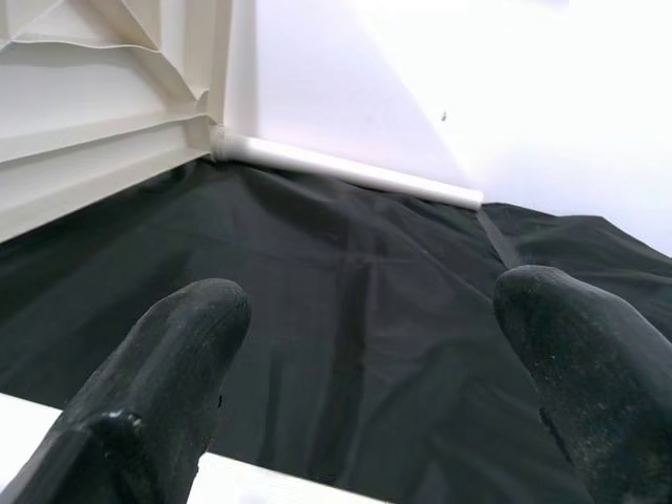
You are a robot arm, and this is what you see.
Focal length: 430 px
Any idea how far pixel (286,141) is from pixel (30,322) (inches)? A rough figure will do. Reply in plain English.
Roughly 17 inches in a straight line.
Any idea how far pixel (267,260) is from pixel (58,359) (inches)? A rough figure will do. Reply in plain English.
Roughly 6 inches in a straight line.
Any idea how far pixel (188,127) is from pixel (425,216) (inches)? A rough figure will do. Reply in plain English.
Roughly 12 inches in a straight line.
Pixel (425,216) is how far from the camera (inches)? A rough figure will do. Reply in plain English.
Close to 19 inches.
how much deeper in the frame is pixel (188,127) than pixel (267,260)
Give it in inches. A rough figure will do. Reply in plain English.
Pixel (188,127) is farther by 8 inches.
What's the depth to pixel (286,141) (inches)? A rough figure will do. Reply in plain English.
Close to 23 inches.
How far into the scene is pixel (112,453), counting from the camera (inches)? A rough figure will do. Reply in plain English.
The camera is 2 inches from pixel (112,453).
